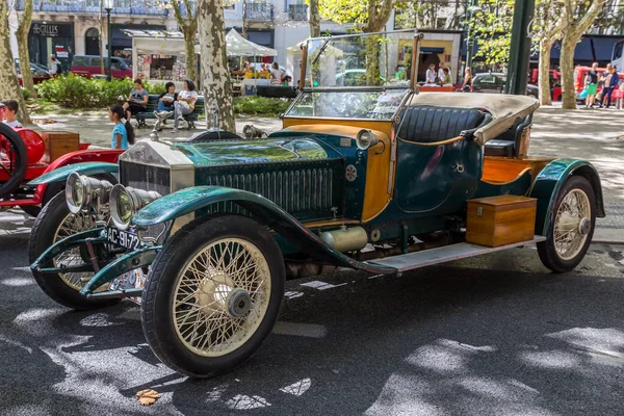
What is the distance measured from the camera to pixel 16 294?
4910mm

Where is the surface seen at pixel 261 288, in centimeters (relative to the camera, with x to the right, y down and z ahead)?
(-29, 47, 375)

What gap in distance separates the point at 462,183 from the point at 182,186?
2413 mm

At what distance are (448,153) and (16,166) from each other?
4.08m

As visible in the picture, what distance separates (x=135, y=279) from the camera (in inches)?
154

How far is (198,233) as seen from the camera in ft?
11.2

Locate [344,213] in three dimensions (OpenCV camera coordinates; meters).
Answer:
(0.24, 0.04, 4.77)

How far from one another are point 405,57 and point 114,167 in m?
2.32

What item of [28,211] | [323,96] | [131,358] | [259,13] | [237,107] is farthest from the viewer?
[259,13]

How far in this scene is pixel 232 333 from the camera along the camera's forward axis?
12.3 ft

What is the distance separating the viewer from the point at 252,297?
376cm

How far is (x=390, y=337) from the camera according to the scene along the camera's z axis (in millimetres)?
4211

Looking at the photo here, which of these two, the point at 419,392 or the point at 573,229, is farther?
the point at 573,229

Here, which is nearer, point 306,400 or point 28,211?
point 306,400

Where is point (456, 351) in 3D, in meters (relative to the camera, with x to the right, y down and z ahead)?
(0.90, 0.89, 4.00)

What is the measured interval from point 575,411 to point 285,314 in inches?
81.3

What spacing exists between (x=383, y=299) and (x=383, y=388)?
160cm

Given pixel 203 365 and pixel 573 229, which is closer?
pixel 203 365

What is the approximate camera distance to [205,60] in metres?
9.62

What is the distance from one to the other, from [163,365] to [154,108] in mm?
14290

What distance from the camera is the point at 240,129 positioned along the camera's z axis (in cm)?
1589

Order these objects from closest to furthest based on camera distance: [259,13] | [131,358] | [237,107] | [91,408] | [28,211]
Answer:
[91,408] → [131,358] → [28,211] → [237,107] → [259,13]

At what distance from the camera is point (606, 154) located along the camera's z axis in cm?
1280
